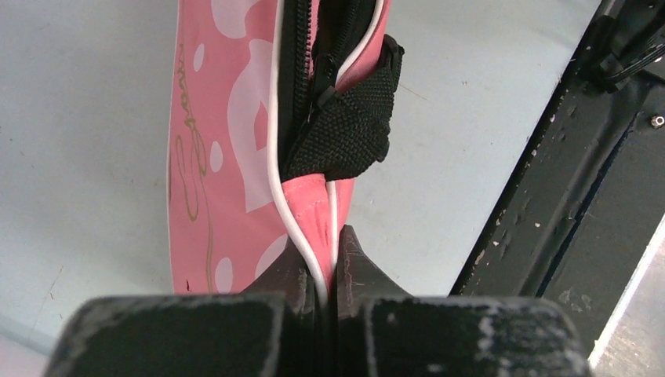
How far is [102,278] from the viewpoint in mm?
293

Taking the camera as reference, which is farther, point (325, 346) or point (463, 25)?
point (463, 25)

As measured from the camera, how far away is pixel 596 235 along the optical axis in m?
0.280

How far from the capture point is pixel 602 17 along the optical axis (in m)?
0.286

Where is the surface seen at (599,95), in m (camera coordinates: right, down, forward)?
(0.225, -0.080, 0.283)

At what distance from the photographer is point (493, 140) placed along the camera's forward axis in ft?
0.945

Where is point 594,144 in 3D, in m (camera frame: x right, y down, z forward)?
(0.219, -0.037, 0.283)

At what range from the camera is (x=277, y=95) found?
0.096 m

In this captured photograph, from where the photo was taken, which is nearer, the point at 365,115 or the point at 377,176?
the point at 365,115

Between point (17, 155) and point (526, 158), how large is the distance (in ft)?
1.458

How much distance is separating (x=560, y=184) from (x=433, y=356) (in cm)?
31.2

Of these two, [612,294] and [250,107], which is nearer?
[250,107]

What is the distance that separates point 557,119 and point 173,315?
1.093 feet

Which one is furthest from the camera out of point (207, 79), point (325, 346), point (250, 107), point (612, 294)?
point (612, 294)

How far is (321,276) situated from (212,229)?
12.5cm

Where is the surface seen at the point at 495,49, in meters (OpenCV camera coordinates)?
(0.138, -0.121, 0.289)

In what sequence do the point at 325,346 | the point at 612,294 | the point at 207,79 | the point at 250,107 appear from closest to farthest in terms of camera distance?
the point at 325,346 → the point at 250,107 → the point at 207,79 → the point at 612,294

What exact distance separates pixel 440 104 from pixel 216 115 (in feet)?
0.621

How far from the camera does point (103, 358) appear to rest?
0.030 m

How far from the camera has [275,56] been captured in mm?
97

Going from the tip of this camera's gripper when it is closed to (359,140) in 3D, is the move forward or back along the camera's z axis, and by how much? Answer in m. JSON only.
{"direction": "back", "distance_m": 0.054}

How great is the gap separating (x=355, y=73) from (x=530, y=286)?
0.263 m

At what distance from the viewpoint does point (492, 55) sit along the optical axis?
28.9 cm

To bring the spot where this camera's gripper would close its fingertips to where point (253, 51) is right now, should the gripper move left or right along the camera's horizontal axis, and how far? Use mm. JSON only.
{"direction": "left", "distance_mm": 36}

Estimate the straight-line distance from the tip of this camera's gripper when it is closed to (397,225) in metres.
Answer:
0.151

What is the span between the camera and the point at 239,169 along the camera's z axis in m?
0.171

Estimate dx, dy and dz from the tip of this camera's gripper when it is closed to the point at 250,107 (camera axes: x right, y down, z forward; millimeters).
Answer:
(-38, -57, 13)
